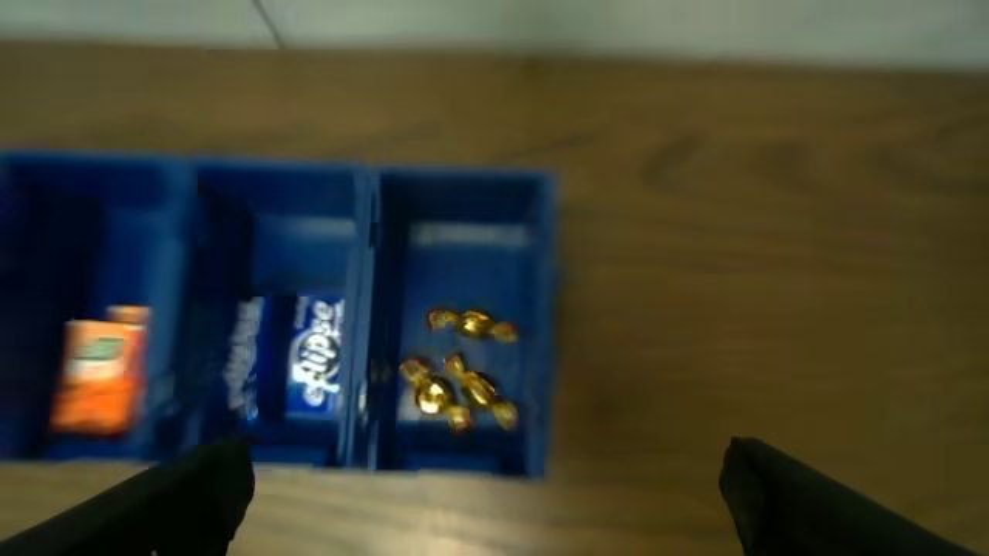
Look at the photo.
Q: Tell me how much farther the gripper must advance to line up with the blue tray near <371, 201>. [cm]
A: 14.2cm.
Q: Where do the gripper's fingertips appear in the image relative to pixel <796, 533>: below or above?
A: Above.
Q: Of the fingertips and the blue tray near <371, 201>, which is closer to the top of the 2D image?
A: The blue tray near <371, 201>.
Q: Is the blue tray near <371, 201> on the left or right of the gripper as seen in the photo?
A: Left.
